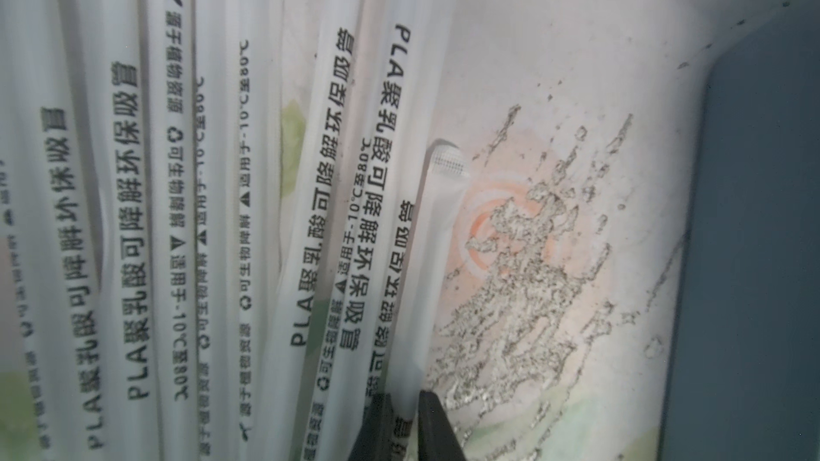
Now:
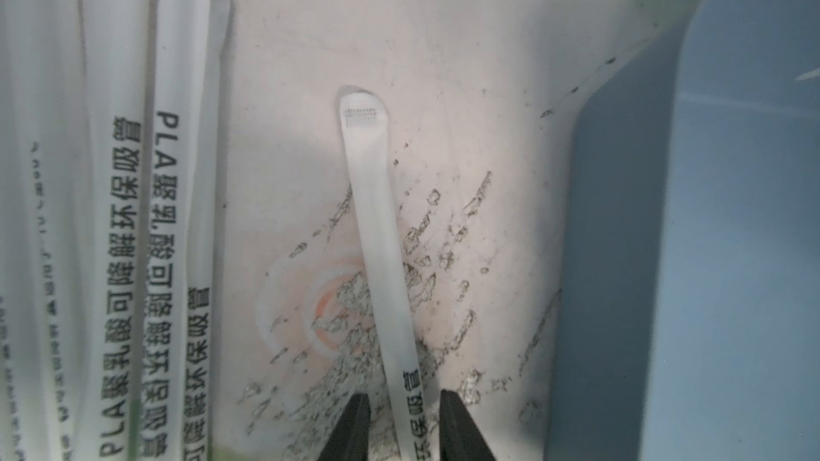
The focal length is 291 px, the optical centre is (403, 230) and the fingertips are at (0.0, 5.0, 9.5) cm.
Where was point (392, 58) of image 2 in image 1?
[552, 1]
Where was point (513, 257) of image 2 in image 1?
[647, 197]
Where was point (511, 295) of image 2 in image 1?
[644, 233]
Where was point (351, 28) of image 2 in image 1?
out of view
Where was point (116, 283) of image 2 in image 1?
[323, 182]
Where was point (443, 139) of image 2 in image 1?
[592, 80]
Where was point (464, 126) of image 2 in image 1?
[611, 69]
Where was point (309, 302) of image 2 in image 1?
[465, 222]
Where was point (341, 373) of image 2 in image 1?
[488, 293]
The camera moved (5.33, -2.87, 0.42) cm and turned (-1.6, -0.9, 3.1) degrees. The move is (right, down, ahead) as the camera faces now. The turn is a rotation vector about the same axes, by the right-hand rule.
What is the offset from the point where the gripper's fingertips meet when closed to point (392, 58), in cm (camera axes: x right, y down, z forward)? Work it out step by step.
Match in image 1: (552, 1)
Lens distortion: small
With the camera's turn undone = (552, 1) rotated by (1.6, 0.9, -3.1) degrees = (548, -23)
Shift in x = 548 − 392 = 156 px
Pixels from centre = 548 − 403 = 145 px
Depth = (focal length × move right − pixels from centre × move ahead) ÷ shift = (291 × 5.33 − 145 × 0.42) ÷ 156 = (1551.03 − 60.9) ÷ 156 = 1490.13 ÷ 156 = 9.6 cm
Right of the camera ≈ -0.4 cm
Down from the camera ≈ -5.3 cm
Offset = (right, down, depth) − fingertips = (-0.4, -5.3, 9.6) − (0.0, 5.0, 9.5) = (-0.4, -10.3, 0.1) cm
Between the fingers? no
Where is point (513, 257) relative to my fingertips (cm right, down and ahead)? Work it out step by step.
Match in image 1: (647, 197)
Lens distortion: small
With the camera's turn undone = (647, 197) rotated by (1.6, 0.9, -3.1) degrees = (654, 175)
Shift in x = 654 − 513 = 141 px
Pixels from centre = 654 − 403 = 251 px
Depth = (focal length × move right − pixels from centre × move ahead) ÷ shift = (291 × 5.33 − 251 × 0.42) ÷ 141 = (1551.03 − 105.42) ÷ 141 = 1445.61 ÷ 141 = 10.3 cm
Right of the camera = (x − centre x) × depth ÷ focal length = (513 − 403) × 10.3 ÷ 291 = 3.9 cm
Down from the camera = (y − centre y) × depth ÷ focal length = (257 − 230) × 10.3 ÷ 291 = 1.0 cm
Offset = (right, down, depth) − fingertips = (3.9, 1.0, 10.3) − (0.0, 5.0, 9.5) = (3.9, -4.0, 0.8) cm
Between the fingers? no
